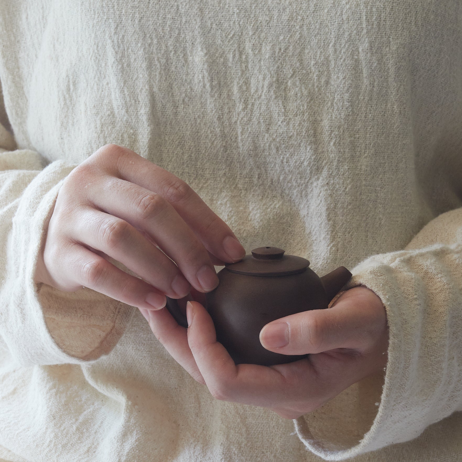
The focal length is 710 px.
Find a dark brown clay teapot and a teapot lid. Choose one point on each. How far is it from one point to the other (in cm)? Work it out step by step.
Dark brown clay teapot: at (263, 300), depth ≈ 42.3 cm
Teapot lid: at (268, 263), depth ≈ 44.0 cm
Gap in the image plane ≈ 2.2 cm
Depth gap = 44.0 - 42.3 = 1.7 cm
Straight-line distance = √(gap in the image plane² + depth gap²) = √(2.2² + 1.7²) = 2.8 cm
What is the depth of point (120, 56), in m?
0.514
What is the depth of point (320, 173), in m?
0.514
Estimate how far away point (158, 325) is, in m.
0.461
